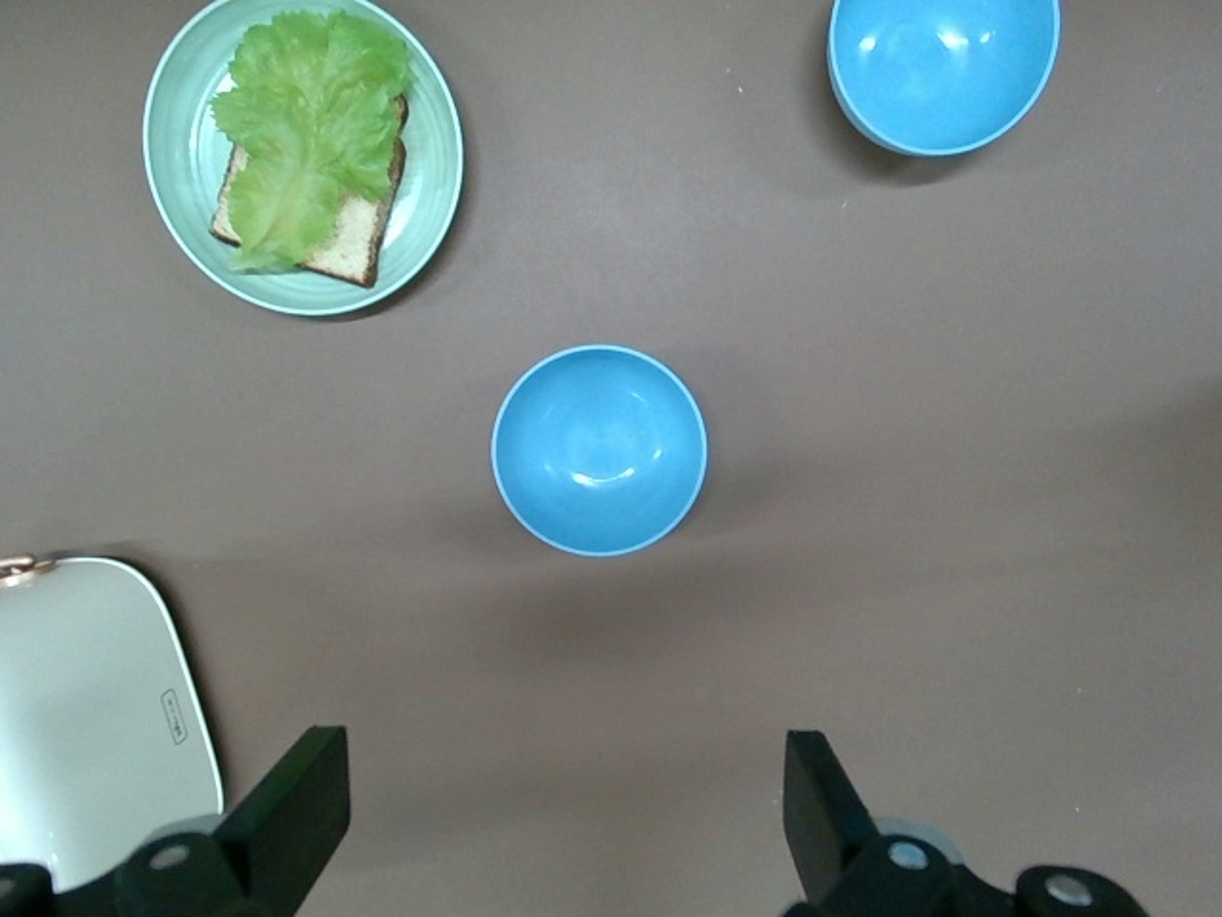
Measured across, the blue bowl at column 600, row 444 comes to 13.4 cm.
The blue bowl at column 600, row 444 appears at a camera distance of 49.7 cm.
